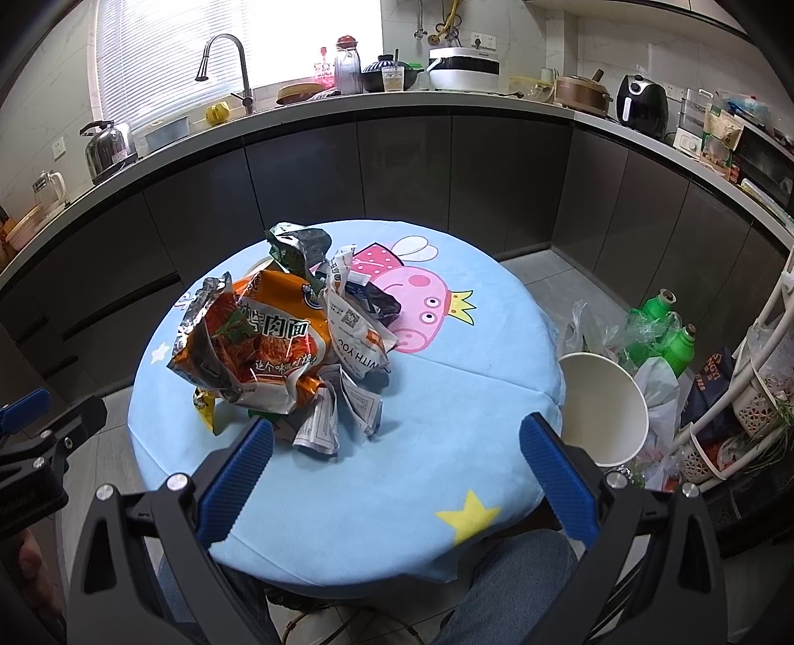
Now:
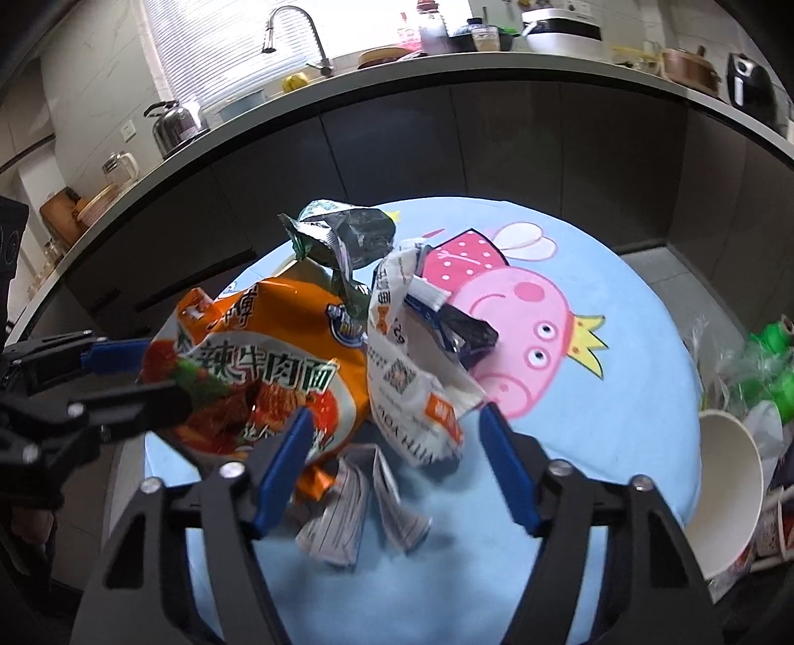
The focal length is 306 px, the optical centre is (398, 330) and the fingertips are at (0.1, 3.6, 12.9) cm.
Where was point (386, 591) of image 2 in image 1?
[363, 467]
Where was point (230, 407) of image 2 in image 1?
[248, 347]
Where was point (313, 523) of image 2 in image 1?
[307, 422]
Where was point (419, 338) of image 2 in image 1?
[354, 304]
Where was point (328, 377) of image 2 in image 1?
[305, 328]
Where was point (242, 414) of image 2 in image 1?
[252, 355]
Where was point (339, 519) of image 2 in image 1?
[324, 414]
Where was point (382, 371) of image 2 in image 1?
[340, 316]
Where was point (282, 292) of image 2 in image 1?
[275, 277]
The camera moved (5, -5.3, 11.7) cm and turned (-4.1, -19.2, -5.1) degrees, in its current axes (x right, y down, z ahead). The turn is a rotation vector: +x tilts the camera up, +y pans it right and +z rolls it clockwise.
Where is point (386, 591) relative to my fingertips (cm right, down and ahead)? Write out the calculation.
Same point in image 1: (363, 467)
Lens distortion: too large to triangulate
Depth ≈ 13.1 cm
Right of the camera ≈ -0.7 cm
Down from the camera ≈ 15.4 cm
From the fingertips = (right, down, depth) − fingertips = (-0.7, 15.4, 13.1) − (0.1, 3.6, 12.9) = (-0.8, 11.8, 0.2) cm
Between the fingers? no
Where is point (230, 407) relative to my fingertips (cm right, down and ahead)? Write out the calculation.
Same point in image 1: (248, 347)
Lens distortion: noticeable, but triangulation still works here
Corrected for the turn = (248, 347) rotated by (4.1, 19.2, 5.1) degrees = (361, 317)
Shift in x = 361 − 230 = 131 px
Pixels from centre = 361 − 398 = -37 px
Depth = (focal length × move right − pixels from centre × move ahead) ÷ shift = (306 × 5 − (-37) × 11.7) ÷ 131 = (1530 − (-432.9)) ÷ 131 = 1962.9 ÷ 131 = 15.0 cm
Right of the camera ≈ -9.5 cm
Down from the camera ≈ 4.4 cm
From the fingertips = (right, down, depth) − fingertips = (-9.5, 4.4, 15.0) − (0.1, 3.6, 12.9) = (-9.6, 0.8, 2.1) cm
Between the fingers? no
